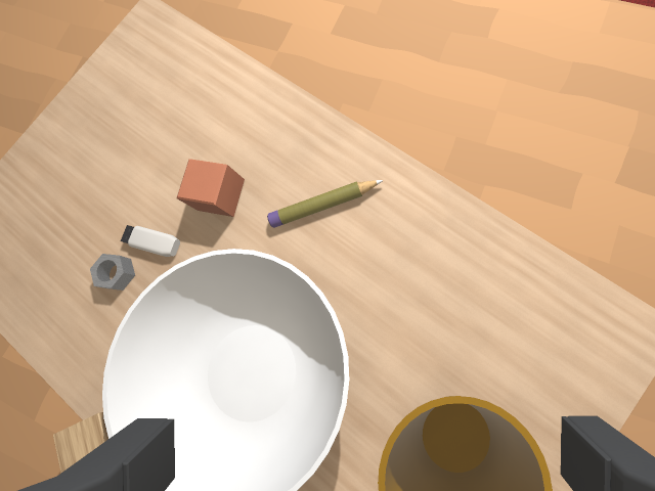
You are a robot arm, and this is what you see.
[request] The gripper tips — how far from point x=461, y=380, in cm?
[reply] 18.9
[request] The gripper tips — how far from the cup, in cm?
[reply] 18.8
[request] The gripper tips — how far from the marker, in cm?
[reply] 22.9
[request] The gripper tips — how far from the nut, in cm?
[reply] 31.4
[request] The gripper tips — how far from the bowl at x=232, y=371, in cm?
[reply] 22.4
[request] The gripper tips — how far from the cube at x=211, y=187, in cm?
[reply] 25.3
